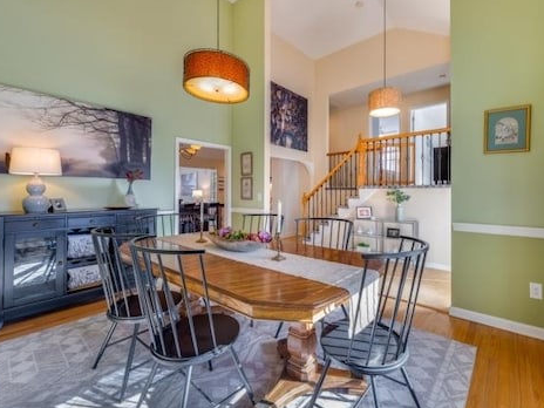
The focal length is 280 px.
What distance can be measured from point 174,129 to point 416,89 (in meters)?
5.41

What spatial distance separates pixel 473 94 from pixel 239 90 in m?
2.16

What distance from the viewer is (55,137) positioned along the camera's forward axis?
3.36 m

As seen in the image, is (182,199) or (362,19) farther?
(182,199)

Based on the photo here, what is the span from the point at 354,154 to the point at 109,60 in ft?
14.7

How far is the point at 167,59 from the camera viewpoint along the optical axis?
4.23 m

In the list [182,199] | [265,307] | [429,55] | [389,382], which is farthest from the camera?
[182,199]

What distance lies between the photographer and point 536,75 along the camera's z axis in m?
2.06

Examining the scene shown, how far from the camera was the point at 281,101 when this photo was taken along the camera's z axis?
6219 millimetres

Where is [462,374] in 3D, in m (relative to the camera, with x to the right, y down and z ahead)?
(1.28, 1.13, 1.80)

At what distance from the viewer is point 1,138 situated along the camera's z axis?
3.08 metres

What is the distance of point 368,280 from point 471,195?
5.79ft

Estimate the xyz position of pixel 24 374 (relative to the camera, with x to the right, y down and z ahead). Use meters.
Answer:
(-1.59, 1.10, 2.11)

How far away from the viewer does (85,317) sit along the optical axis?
9.82ft

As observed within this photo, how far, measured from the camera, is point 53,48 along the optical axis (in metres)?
3.35

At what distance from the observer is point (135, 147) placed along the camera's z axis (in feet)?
12.9

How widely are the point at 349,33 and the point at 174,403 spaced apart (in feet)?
22.1

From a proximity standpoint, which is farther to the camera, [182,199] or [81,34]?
[182,199]

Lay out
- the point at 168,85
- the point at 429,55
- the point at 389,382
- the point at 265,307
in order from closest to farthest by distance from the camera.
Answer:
the point at 265,307
the point at 389,382
the point at 168,85
the point at 429,55

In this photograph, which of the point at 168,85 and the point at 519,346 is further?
the point at 168,85

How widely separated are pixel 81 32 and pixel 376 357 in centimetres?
446

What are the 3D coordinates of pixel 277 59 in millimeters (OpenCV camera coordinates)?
(162, -3221, 6112)

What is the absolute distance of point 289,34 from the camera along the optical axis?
19.9 feet
